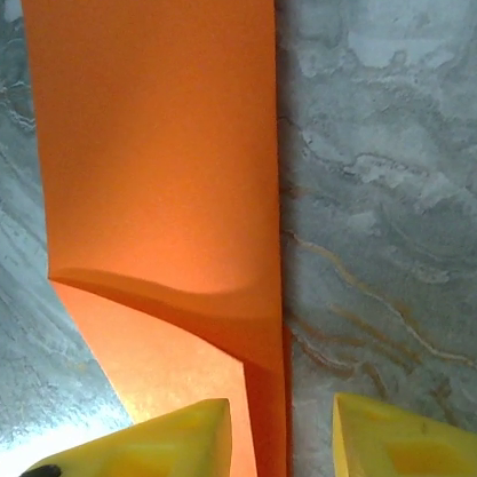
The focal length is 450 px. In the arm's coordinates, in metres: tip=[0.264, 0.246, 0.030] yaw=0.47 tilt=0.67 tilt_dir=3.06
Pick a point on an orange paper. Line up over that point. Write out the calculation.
Orange paper: pixel (154, 65)
Where the gripper would land: (316, 392)
Offset right in the picture ≈ -0.044 m
Offset up in the picture ≈ 0.081 m
Picture right, in the arm's axes = (cos(yaw), sin(yaw)) = (cos(0.47), sin(0.47)) = (0.892, 0.453)
Picture up, in the arm's axes = (-sin(yaw), cos(yaw)) = (-0.453, 0.892)
Move = offset right × picture right + offset up × picture up = -0.044 × (0.892, 0.453) + 0.081 × (-0.453, 0.892) = (-0.076, 0.052) m
Goal = tip + move = (0.264, 0.246) + (-0.076, 0.052) = (0.188, 0.298) m
Distance to move = √((-0.076)² + 0.052²) = 0.092 m
Lined up before the move (within 0.02 m)? 0.092 ≥ 0.02, so no
